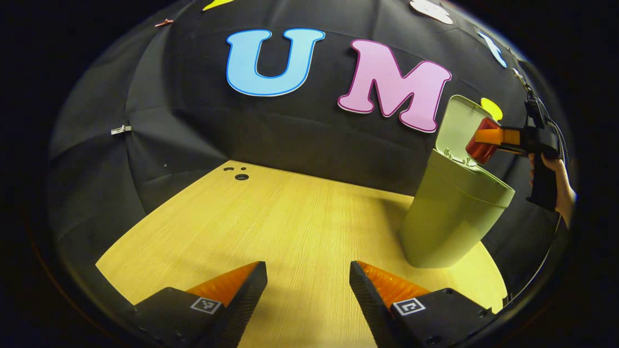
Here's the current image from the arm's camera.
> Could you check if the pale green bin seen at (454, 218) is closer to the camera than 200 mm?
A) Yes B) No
B
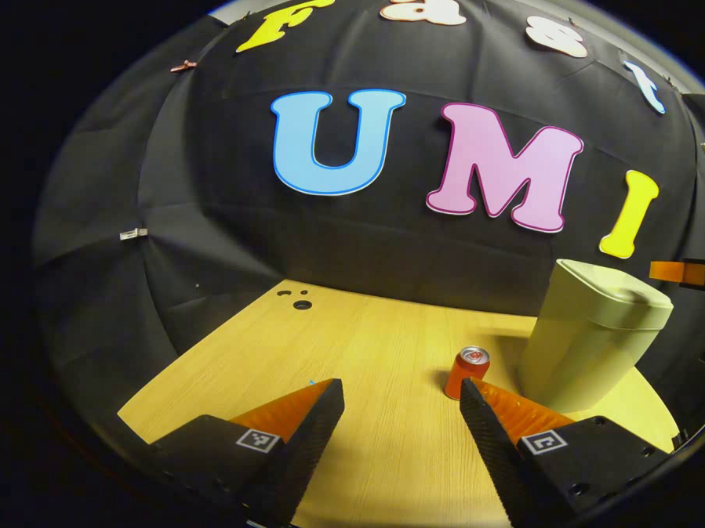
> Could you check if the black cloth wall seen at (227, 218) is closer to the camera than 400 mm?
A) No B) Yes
A
